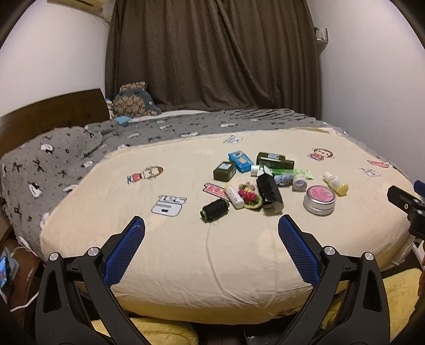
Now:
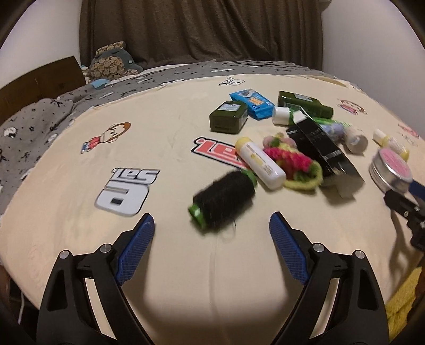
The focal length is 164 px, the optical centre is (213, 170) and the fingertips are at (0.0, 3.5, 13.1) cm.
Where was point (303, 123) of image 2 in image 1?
[261, 176]
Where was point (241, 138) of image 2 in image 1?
[227, 185]
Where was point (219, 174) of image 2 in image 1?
[214, 200]
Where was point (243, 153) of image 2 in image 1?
[227, 192]
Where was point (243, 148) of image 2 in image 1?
[227, 189]
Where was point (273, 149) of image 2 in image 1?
[240, 190]
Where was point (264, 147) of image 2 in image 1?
[239, 189]
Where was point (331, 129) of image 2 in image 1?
[282, 177]
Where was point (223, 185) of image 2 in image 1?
[214, 204]
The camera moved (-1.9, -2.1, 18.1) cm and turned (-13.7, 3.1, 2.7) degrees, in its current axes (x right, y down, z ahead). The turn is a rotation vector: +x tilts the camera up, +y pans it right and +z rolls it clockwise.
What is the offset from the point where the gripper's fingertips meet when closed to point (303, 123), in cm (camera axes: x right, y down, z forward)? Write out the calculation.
Same point in image 1: (261, 176)
Lens distortion: too large to triangulate
Depth by eye ≈ 15.9 cm
Right of the camera ≈ 10.2 cm
Down from the camera ≈ -5.3 cm
From the fingertips = (right, down, depth) − fingertips = (10.2, -5.3, 15.9) − (0.0, 3.5, 13.1) = (10.2, -8.8, 2.8) cm
Would the fingertips close on that exact spot? no
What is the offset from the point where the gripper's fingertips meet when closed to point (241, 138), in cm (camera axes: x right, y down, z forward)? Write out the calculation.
Same point in image 1: (227, 185)
Lens distortion: small
With the camera's turn undone = (227, 185) rotated by (13.7, -3.1, -2.7) degrees = (218, 145)
Parallax in x = 218 − 241 = -23 px
Pixels from centre = 218 − 213 = 5 px
Depth = (focal length × move right − pixels from centre × move ahead) ÷ parallax = (164 × (-1.9) − 5 × 18.1) ÷ (-23) = (-311.6 − 90.5) ÷ (-23) = -402.1 ÷ (-23) = 17.5 cm
Right of the camera = (x − centre x) × depth ÷ focal length = (241 − 213) × 17.5 ÷ 164 = 3.0 cm
Down from the camera = (y − centre y) × depth ÷ focal length = (138 − 170) × 17.5 ÷ 164 = -3.4 cm
From the fingertips = (right, down, depth) − fingertips = (3.0, -3.4, 17.5) − (0.0, 3.5, 13.1) = (3.0, -6.9, 4.4) cm
Would the fingertips close on that exact spot? no
